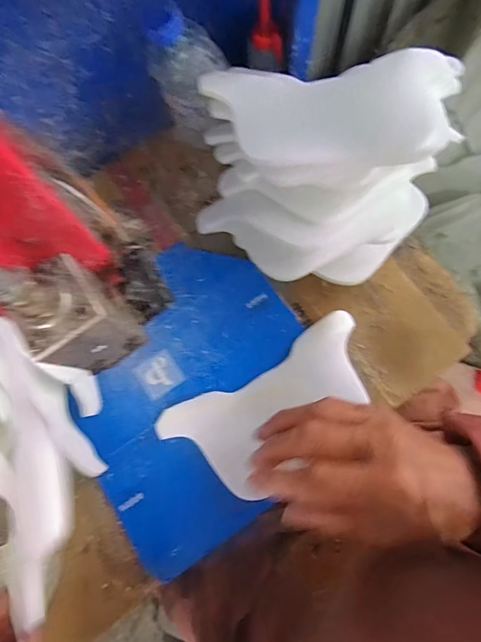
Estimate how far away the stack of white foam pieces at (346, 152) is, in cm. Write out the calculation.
Opposite edges: (205, 139), (463, 139)
Real size ≈ 29.7 cm
Size in pixels = 463 - 205 = 258 px
Focal length ≈ 380 px
Distance = focal length · real size / size in pixels = 380 · 29.7 / 258 = 43.7 cm
